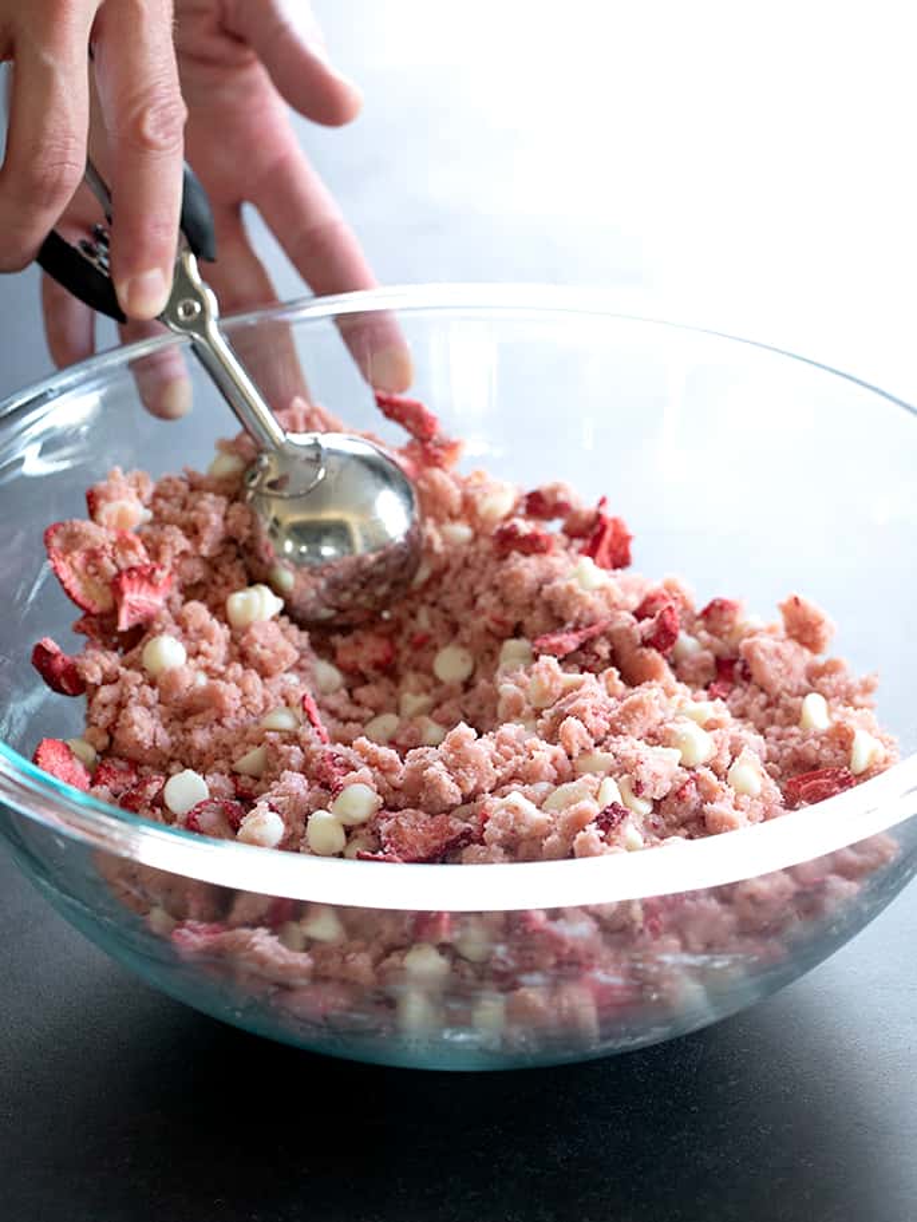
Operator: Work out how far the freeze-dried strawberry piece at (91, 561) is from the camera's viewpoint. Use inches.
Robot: 23 in
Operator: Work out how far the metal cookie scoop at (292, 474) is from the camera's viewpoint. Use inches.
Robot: 24 in
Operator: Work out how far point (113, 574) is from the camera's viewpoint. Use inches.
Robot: 23 in
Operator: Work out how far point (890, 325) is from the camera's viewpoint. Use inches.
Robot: 31 in
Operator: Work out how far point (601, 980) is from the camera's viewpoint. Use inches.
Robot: 19 in
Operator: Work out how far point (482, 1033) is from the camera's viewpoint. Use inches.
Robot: 19 in
